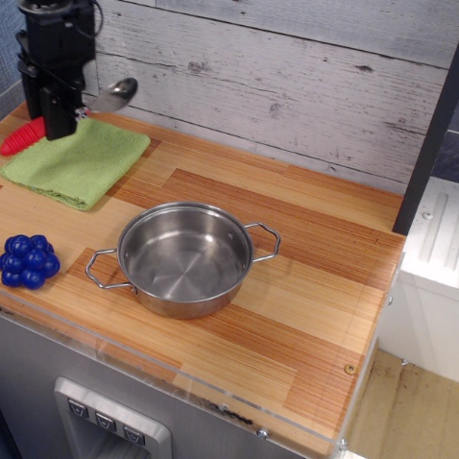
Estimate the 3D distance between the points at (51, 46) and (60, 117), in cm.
6.0
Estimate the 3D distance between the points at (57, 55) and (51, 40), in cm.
1.3
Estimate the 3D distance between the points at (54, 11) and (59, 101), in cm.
6.8
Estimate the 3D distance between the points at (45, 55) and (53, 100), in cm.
3.4
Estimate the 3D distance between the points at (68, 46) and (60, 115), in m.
0.057
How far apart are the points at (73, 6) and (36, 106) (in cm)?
9.9
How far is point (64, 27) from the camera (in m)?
0.432
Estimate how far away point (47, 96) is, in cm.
44.9
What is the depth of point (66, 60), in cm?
45.1
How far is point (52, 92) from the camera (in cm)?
44.6
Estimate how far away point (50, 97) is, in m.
0.448
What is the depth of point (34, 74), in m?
0.474
